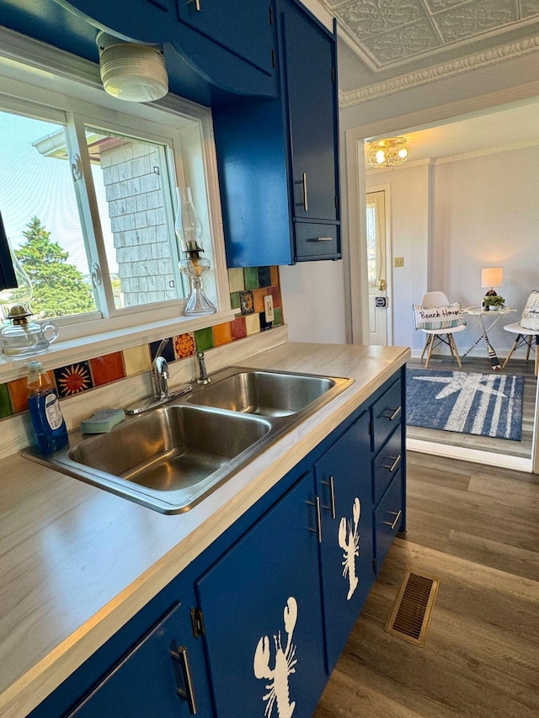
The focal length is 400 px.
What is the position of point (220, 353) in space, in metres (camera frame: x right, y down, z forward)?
(-0.20, -0.02, 1.62)

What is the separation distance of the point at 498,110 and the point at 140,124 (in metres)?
1.88

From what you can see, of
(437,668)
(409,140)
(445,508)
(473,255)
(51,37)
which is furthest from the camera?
(473,255)

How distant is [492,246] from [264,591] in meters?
5.06

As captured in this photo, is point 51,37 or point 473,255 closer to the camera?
point 51,37

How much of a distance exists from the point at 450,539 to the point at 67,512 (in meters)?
1.79

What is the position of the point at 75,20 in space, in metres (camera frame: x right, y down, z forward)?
(-0.46, -0.81, 0.95)

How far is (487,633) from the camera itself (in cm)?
144

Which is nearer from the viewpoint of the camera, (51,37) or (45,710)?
(45,710)

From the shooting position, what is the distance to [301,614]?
1.03m

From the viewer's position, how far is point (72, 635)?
1.57ft

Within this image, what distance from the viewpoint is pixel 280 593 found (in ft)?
3.04

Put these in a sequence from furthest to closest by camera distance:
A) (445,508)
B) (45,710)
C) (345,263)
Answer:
(345,263) > (445,508) > (45,710)

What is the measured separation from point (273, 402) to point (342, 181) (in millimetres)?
1680

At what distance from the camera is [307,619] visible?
3.51 ft

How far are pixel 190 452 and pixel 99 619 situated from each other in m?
0.75

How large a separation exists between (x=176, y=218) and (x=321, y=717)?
1724 mm

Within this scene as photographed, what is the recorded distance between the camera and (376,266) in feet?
17.5

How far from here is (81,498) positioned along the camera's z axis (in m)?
0.77

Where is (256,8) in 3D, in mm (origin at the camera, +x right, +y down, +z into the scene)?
(-41, -1096, 1252)

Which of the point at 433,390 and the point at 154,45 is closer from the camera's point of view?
the point at 154,45

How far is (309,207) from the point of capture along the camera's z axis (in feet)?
5.12

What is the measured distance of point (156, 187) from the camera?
155 cm
